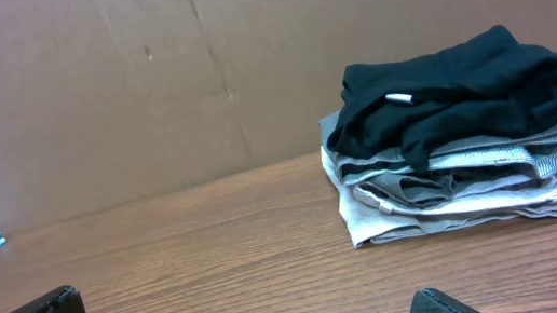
Seen from the wrist camera, the black garment at (494, 87) is offset from the fingertips by 216 mm to the right.
The z-distance from the camera to the black garment at (494, 87) is 304 mm.
Per the wrist feed, pointing the jaws at the black garment at (494, 87) needs a move up.
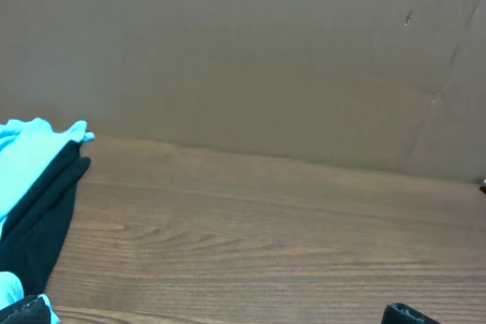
Seen from the wrist camera, the black garment at (39, 218) is offset from the fingertips by 189 mm to the left.
The z-distance from the camera to the black garment at (39, 218) is 367 mm.
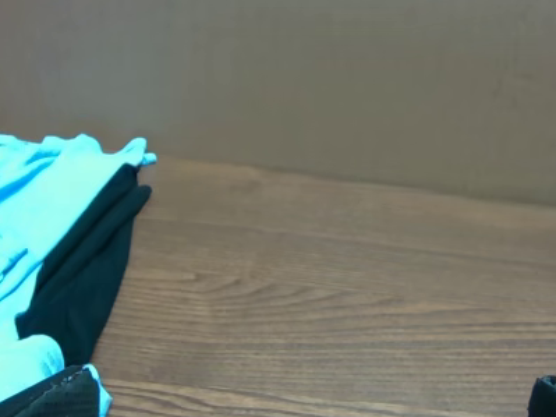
Seen from the wrist camera, the black garment at (84, 265) is offset from the fingertips by 190 mm to the left.
The z-distance from the camera to the black garment at (84, 265) is 367 mm.
